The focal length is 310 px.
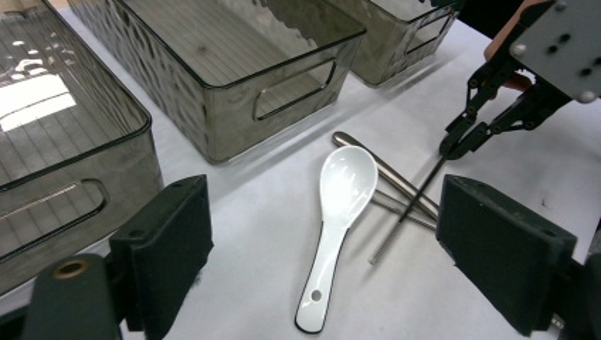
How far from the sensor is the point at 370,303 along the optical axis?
0.650ft

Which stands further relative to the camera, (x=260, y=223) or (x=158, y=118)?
(x=158, y=118)

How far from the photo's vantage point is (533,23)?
0.209 m

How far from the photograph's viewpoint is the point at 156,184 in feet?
0.614

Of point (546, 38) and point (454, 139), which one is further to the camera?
point (454, 139)

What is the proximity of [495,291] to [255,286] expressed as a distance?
0.144 metres

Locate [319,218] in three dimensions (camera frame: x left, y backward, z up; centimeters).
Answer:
(-1.4, -22.9, -3.6)

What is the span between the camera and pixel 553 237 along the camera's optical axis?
0.063 meters

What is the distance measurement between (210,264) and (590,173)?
39.3 cm

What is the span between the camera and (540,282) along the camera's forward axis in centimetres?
6.4

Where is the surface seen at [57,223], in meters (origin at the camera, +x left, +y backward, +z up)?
(0.147, -0.184, -0.032)

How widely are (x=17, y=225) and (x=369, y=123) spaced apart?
0.899 feet

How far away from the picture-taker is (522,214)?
0.072m

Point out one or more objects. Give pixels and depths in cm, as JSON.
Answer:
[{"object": "spoon", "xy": [339, 218], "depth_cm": 22.9}, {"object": "rod", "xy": [411, 206], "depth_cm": 24.4}]

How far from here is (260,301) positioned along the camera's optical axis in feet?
0.610

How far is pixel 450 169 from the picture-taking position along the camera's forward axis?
28.6cm

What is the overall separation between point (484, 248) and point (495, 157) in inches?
10.88

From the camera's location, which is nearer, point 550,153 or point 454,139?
point 454,139
